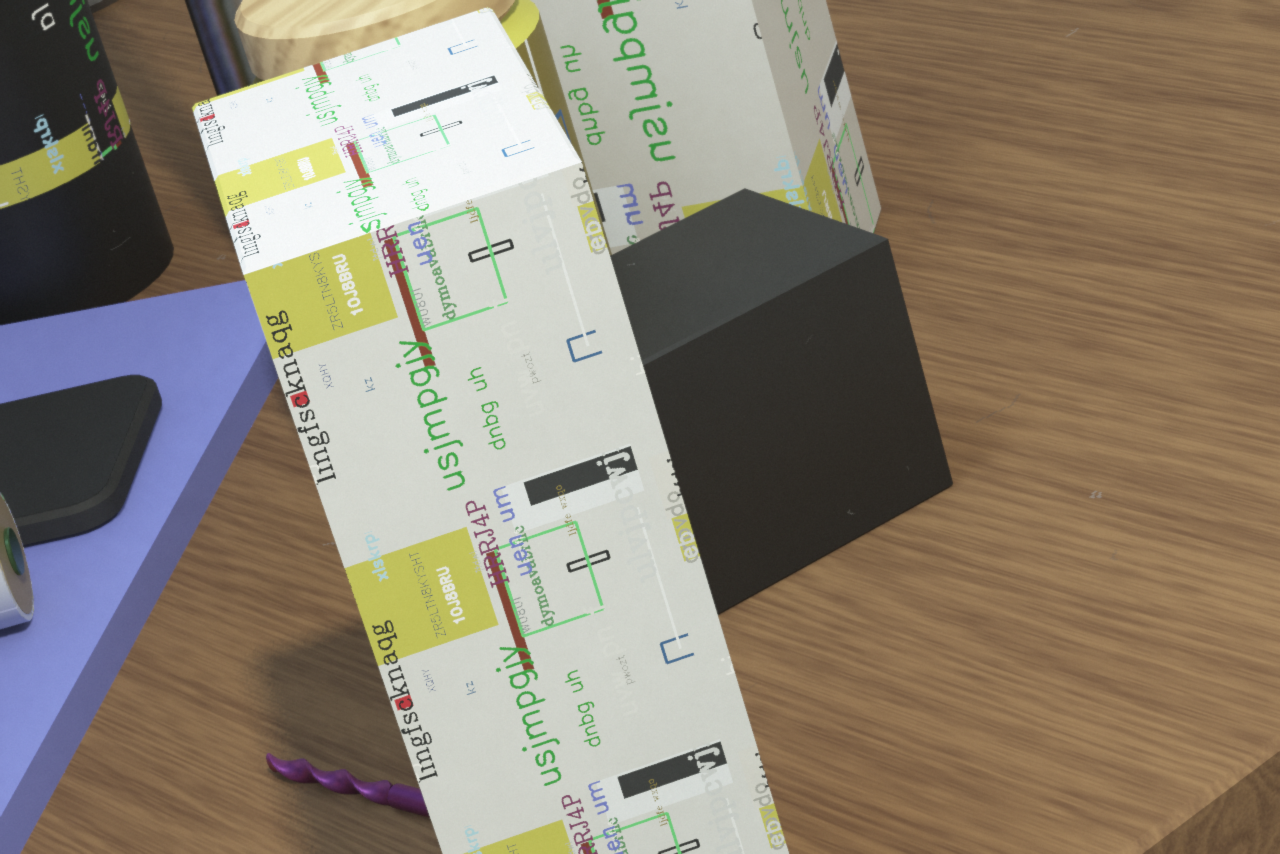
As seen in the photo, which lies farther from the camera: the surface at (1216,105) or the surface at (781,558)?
The surface at (1216,105).
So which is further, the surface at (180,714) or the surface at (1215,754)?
The surface at (180,714).
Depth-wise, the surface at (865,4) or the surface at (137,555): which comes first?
The surface at (137,555).
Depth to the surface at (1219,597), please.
Approx. 31.3 in.
